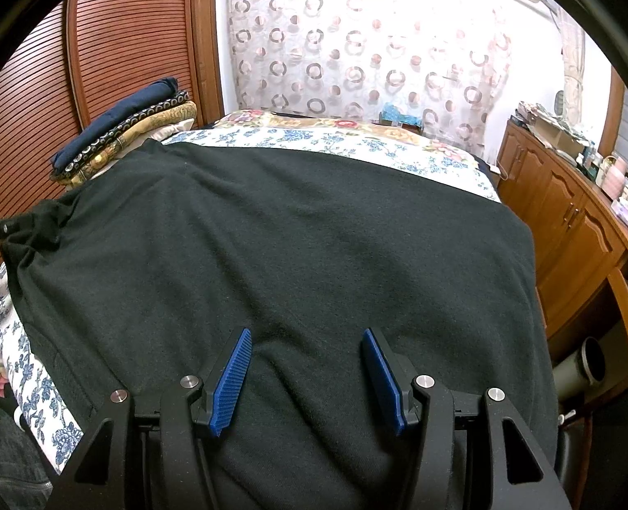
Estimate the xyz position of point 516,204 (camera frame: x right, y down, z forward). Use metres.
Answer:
(1.265, -0.339, 1.199)

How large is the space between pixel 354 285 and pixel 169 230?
123 mm

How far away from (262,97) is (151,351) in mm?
2217

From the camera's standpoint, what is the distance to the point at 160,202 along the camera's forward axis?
0.564ft

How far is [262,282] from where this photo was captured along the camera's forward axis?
0.408ft

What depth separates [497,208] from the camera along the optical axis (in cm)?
17.1

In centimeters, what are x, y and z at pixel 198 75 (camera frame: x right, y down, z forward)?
(-59.2, -95.5, 98.7)

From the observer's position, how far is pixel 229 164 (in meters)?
0.216

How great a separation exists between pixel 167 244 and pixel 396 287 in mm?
136

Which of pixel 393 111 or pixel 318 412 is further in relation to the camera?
pixel 393 111

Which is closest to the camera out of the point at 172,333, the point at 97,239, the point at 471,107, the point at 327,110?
the point at 172,333

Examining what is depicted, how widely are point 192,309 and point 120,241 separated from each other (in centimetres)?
9.5

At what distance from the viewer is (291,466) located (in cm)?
6.8

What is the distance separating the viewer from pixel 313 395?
88 millimetres

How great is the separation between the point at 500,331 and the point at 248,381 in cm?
12.5

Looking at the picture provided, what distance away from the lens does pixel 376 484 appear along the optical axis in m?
0.063

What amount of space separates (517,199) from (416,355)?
5.583 feet

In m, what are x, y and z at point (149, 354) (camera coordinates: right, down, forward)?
(-0.078, 0.046, 0.096)

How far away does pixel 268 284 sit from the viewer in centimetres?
12.3

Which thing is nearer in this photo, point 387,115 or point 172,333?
point 172,333

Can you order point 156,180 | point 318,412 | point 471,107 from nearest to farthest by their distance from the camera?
point 318,412
point 156,180
point 471,107

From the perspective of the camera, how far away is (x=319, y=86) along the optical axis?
163.2cm
